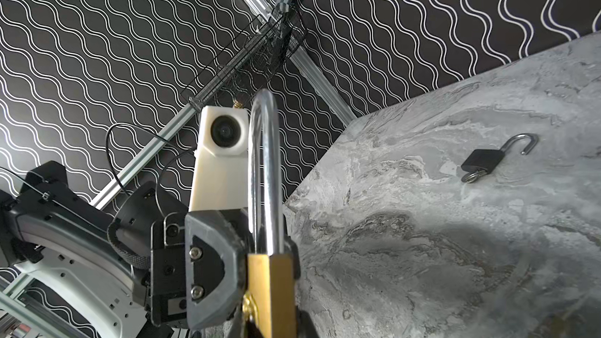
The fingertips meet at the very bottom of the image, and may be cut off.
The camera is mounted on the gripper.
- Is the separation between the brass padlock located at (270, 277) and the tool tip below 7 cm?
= Yes
